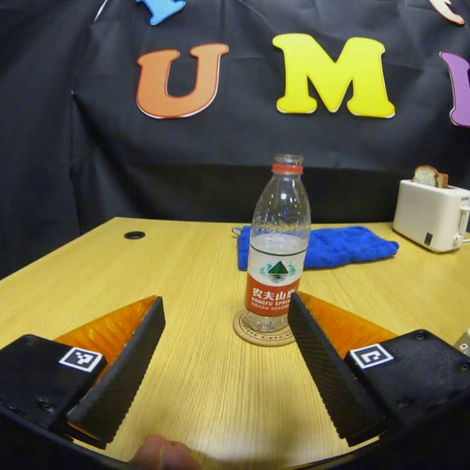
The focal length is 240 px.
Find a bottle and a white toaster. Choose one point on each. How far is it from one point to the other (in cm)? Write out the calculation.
Bottle: pixel (280, 221), depth ≈ 20.6 cm
White toaster: pixel (433, 208), depth ≈ 38.8 cm
Offset in the image plane ≈ 39.2 cm
Depth offset = 38.8 - 20.6 = 18.2 cm
Straight-line distance = sqrt(offset in the image plane^2 + depth offset^2) = sqrt(39.2^2 + 18.2^2) = 43.2 cm
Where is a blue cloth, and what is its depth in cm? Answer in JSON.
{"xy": [348, 244], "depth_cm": 42.3}
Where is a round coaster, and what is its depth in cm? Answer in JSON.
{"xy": [280, 338], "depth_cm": 21.6}
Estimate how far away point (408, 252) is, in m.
0.41
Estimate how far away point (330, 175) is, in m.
0.59
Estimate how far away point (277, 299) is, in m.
0.22
